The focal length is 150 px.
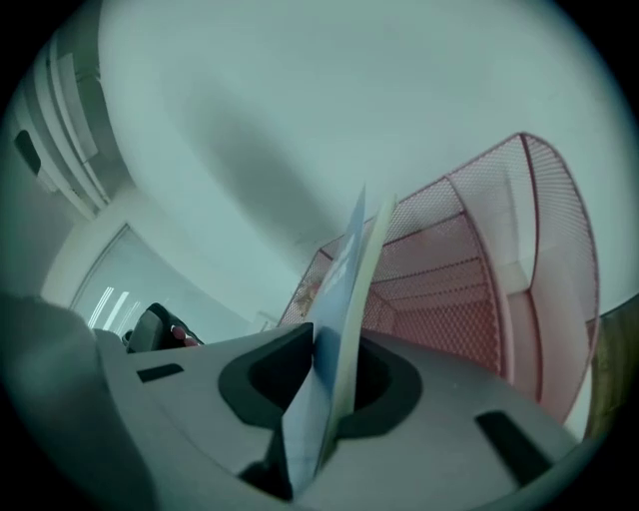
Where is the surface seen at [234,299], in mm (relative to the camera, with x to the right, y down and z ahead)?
(-757, 409, 1199)

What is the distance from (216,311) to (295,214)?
4.149ft

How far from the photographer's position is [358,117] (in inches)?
6.96

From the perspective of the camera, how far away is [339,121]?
0.620ft

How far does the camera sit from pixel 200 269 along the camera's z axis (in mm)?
1097

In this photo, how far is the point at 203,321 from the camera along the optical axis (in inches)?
39.95

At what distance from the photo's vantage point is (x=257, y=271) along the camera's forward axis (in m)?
0.709

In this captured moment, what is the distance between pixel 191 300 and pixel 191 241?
58.4 cm

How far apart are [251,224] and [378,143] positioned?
0.409 meters

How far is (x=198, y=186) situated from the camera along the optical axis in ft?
1.326

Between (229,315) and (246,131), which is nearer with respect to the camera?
(246,131)

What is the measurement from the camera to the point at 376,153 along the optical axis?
20.8 centimetres

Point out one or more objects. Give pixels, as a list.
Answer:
- notebook [343,290]

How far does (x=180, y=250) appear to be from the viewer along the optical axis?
3.351ft

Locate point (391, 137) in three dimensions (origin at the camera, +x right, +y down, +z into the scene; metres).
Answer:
(0.109, -0.177, 0.183)

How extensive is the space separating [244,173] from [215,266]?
2.878 ft

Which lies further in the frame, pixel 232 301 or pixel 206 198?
pixel 232 301
